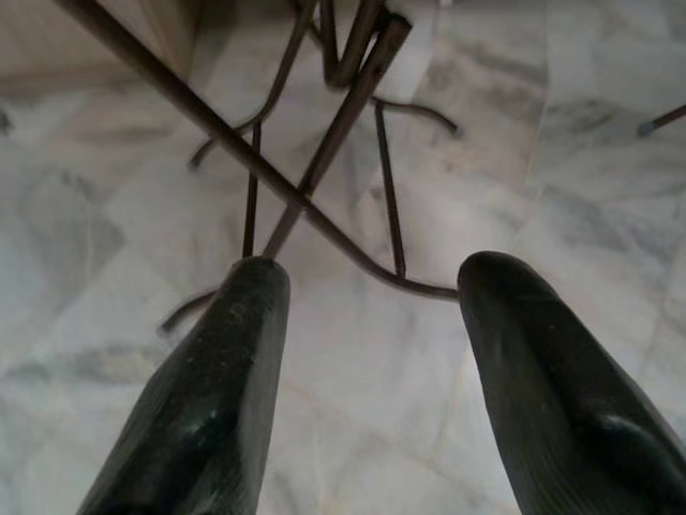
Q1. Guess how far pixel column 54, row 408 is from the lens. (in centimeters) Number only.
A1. 75.8

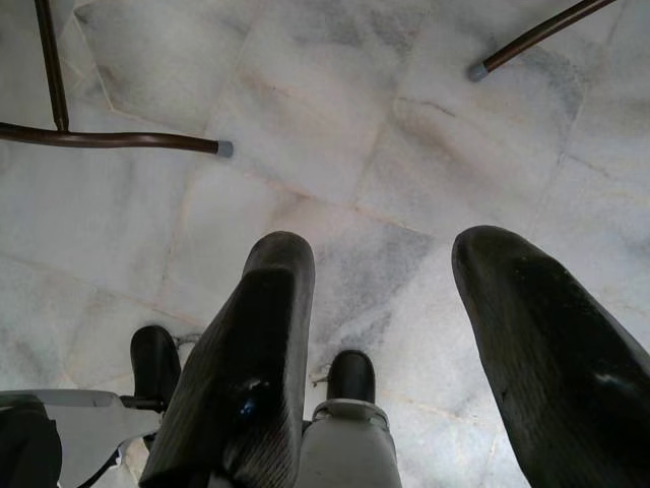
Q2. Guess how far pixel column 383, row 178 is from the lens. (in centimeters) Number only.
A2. 65.9

